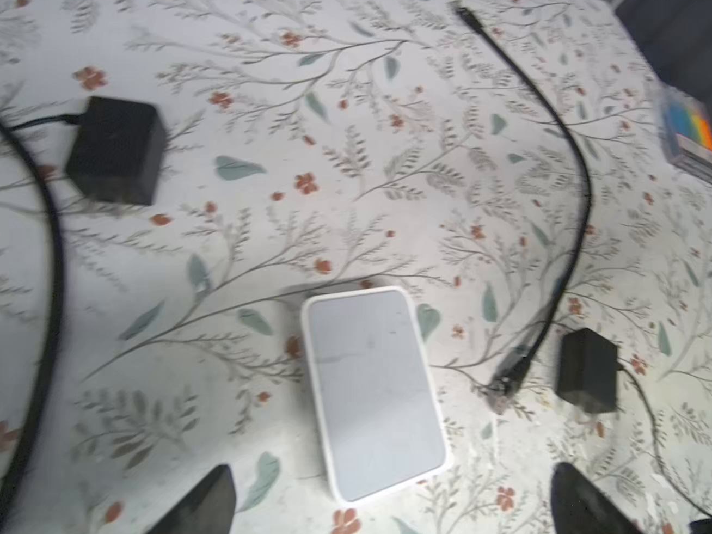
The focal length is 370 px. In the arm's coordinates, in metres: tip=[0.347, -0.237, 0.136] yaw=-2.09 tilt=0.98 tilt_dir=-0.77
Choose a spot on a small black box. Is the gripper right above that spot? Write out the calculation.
Small black box: at (121, 137)
Going straight down, the gripper lands at: (308, 482)
Offset right in the image ≈ -0.120 m
Offset up in the image ≈ 0.153 m
Image right, in the arm's axes = (cos(yaw), sin(yaw)) = (cos(-2.09), sin(-2.09)) = (-0.496, -0.868)
Image up, in the arm's axes = (-sin(yaw), cos(yaw)) = (0.868, -0.496)
Move = offset right × image right + offset up × image up = -0.120 × (-0.496, -0.868) + 0.153 × (0.868, -0.496) = (0.192, 0.028) m
Goal = tip + move = (0.347, -0.237) + (0.192, 0.028) = (0.539, -0.209) m
Length of the move = √(0.192² + 0.028²) = 0.194 m
Lined up (within 0.02 m)? 0.194 ≥ 0.02, so no
